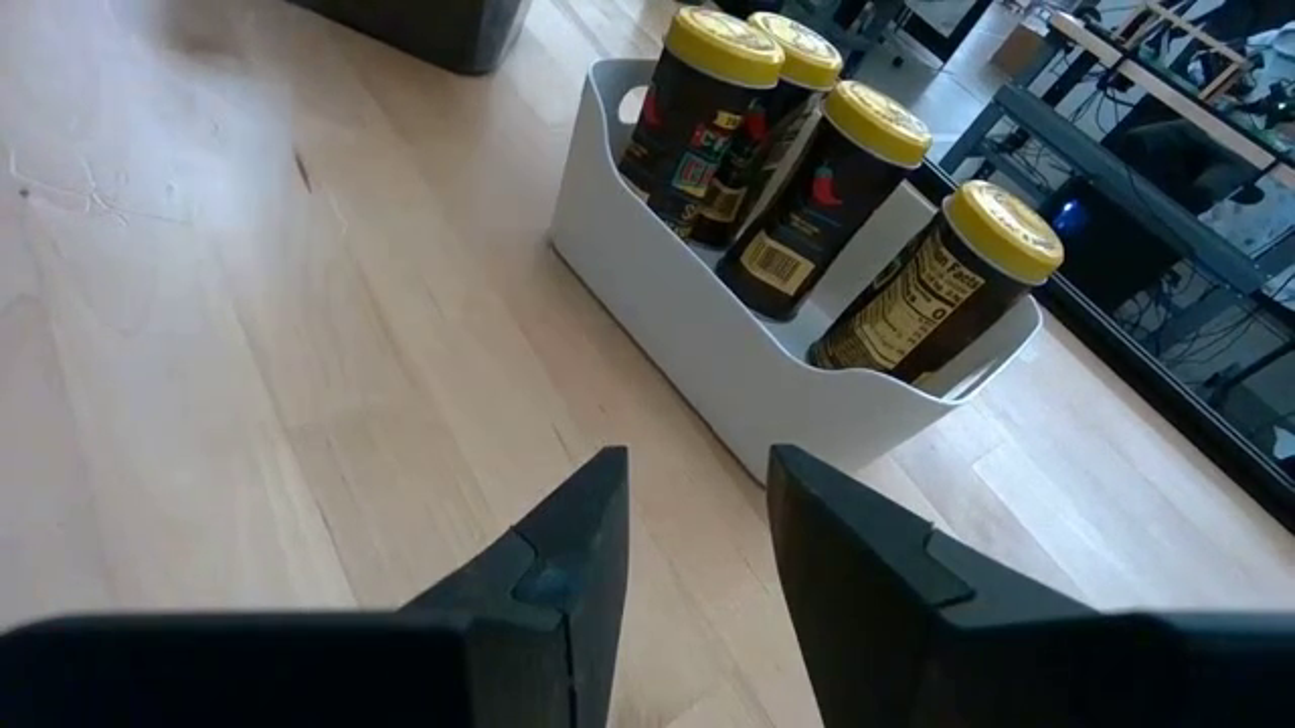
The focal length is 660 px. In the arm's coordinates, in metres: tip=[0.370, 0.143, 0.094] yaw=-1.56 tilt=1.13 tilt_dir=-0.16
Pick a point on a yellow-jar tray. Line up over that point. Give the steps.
Yellow-jar tray: pixel (668, 284)
Spot straight below the gripper: (549, 677)
Error right in the image ≈ 0.025 m
Error up in the image ≈ 0.140 m
Image right, in the arm's axes = (cos(yaw), sin(yaw)) = (cos(-1.56), sin(-1.56)) = (0.011, -1.000)
Image up, in the arm's axes = (-sin(yaw), cos(yaw)) = (1.000, 0.011)
Move = error right × image right + error up × image up = 0.025 × (0.011, -1.000) + 0.140 × (1.000, 0.011) = (0.140, -0.023) m
Goal = tip + move = (0.370, 0.143) + (0.140, -0.023) = (0.510, 0.120) m
Distance to move = √(0.140² + (-0.023)²) = 0.142 m
Lined up before moving (within 0.02 m)? 0.142 ≥ 0.02, so no
